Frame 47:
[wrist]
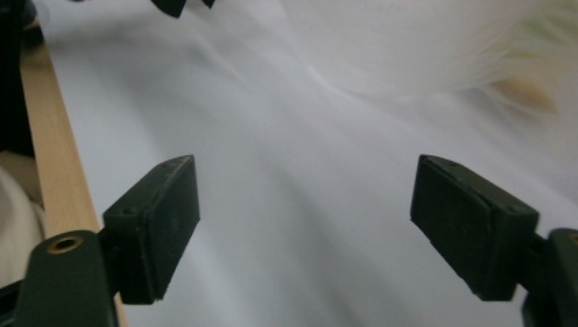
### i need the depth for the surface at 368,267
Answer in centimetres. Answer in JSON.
{"estimate_cm": 14.8}

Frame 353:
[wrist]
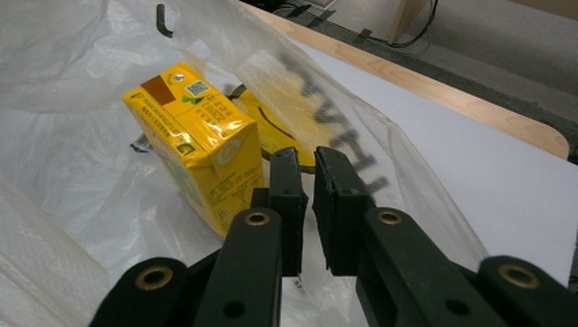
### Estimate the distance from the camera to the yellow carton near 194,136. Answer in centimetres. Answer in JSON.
{"estimate_cm": 13.7}

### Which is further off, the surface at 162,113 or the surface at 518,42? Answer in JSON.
{"estimate": "surface at 518,42"}

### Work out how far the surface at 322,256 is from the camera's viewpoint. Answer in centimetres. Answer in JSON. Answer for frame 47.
{"estimate_cm": 15.4}

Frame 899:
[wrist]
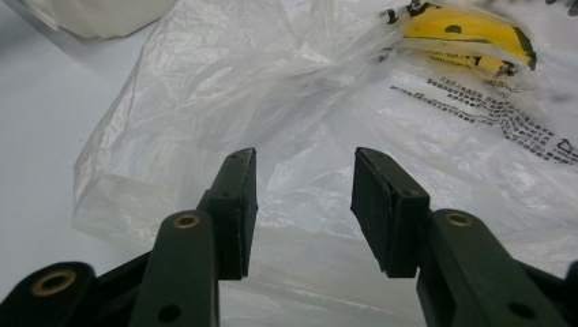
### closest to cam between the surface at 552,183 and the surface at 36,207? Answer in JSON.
{"estimate": "surface at 552,183"}

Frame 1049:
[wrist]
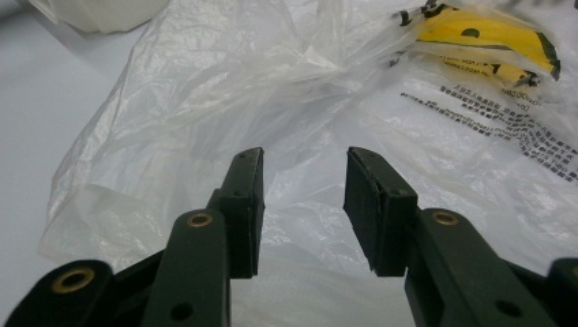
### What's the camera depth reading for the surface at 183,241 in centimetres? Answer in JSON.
{"estimate_cm": 6.3}

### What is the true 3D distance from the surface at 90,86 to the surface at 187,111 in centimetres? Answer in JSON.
{"estimate_cm": 19.0}

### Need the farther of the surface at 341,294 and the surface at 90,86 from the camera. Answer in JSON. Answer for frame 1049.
{"estimate": "surface at 90,86"}

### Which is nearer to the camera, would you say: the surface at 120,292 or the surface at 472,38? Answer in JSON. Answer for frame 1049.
{"estimate": "surface at 120,292"}

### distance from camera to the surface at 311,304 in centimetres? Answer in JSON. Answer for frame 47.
{"estimate_cm": 14.1}

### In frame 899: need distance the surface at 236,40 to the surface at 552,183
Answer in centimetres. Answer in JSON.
{"estimate_cm": 18.5}

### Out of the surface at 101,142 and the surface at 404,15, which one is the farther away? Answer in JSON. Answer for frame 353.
{"estimate": "surface at 404,15"}

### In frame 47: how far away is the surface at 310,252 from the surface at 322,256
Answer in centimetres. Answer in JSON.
{"estimate_cm": 0.7}

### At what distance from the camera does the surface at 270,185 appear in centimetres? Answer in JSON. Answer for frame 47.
{"estimate_cm": 18.5}

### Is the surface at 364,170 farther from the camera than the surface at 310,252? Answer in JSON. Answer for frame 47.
{"estimate": true}

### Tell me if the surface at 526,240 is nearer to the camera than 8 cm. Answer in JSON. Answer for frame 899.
{"estimate": false}

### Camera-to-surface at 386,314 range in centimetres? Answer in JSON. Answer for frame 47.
{"estimate_cm": 13.4}

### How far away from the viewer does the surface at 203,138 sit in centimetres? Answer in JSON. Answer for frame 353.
{"estimate_cm": 13.6}

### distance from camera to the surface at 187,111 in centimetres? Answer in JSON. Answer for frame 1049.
{"estimate_cm": 12.9}

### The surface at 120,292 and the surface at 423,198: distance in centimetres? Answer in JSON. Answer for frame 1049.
{"estimate_cm": 14.4}

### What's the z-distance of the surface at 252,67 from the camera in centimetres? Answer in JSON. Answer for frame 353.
{"estimate_cm": 23.9}

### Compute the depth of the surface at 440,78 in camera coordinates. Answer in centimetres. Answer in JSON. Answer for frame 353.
{"estimate_cm": 134.2}

